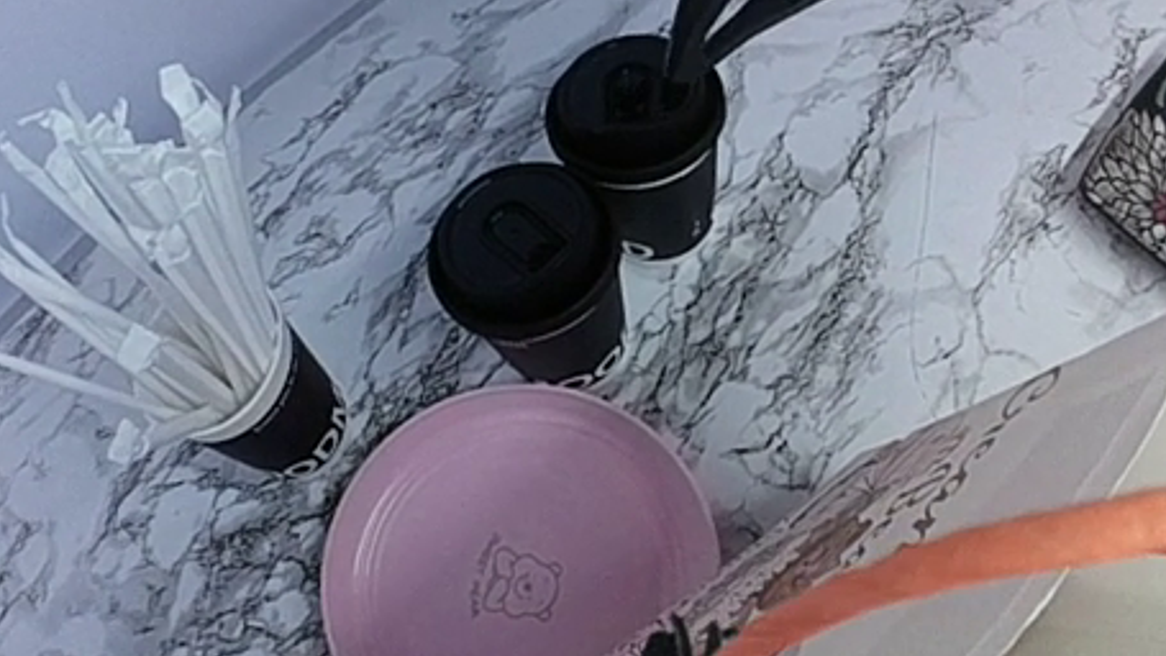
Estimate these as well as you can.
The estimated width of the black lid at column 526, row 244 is 3.3 inches.
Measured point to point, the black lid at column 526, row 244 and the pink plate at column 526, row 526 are 5.9 inches apart.
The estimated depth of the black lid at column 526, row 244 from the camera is 14.5 inches.
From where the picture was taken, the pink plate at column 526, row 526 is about 16.2 inches away.
